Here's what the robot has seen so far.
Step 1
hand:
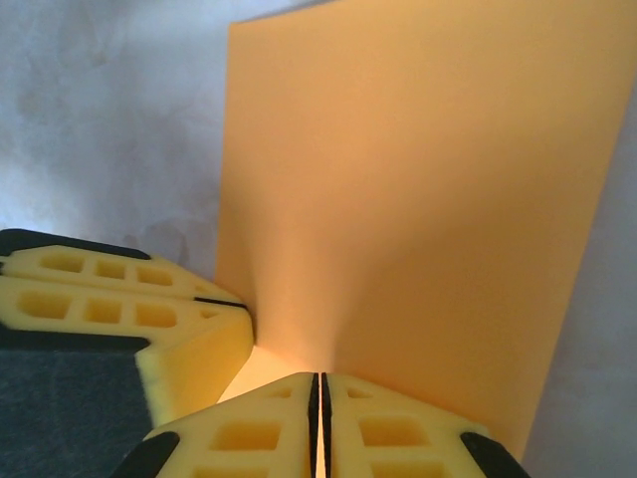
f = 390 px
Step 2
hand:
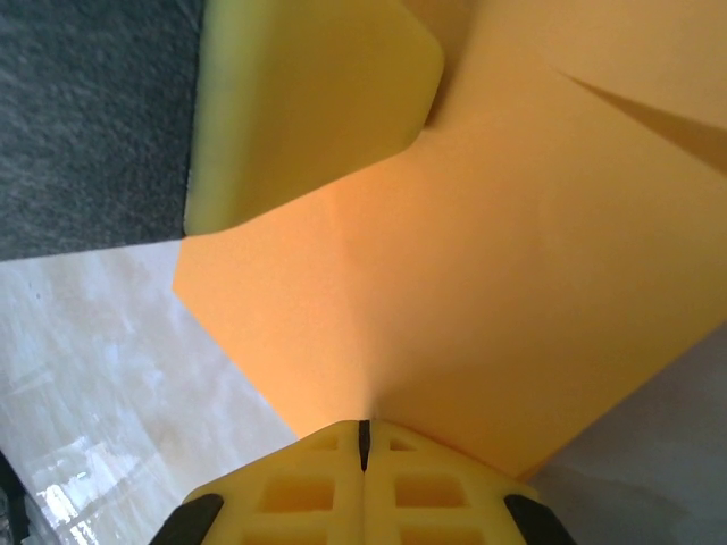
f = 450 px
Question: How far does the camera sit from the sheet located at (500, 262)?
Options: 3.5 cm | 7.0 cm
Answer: 7.0 cm

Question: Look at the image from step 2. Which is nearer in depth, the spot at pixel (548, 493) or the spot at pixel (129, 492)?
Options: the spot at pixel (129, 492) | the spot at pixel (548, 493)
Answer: the spot at pixel (548, 493)

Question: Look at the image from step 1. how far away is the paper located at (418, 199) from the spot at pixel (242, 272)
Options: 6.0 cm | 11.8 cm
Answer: 6.0 cm

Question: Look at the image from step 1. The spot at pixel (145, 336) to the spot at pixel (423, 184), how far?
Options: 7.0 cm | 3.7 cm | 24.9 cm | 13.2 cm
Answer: 7.0 cm

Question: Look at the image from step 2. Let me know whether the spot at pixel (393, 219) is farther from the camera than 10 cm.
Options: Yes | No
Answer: No

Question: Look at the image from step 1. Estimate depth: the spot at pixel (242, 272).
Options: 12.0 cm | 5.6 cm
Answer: 12.0 cm

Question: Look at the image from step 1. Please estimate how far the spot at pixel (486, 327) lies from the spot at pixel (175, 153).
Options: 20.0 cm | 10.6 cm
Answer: 10.6 cm

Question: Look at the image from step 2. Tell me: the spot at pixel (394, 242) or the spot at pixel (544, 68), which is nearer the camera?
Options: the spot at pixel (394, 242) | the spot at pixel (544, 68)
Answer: the spot at pixel (544, 68)

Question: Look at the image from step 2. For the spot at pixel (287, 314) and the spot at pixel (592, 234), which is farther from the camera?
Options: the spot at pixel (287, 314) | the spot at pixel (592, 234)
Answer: the spot at pixel (287, 314)

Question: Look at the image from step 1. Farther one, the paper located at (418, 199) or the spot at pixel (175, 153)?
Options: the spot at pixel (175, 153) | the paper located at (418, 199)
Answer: the spot at pixel (175, 153)

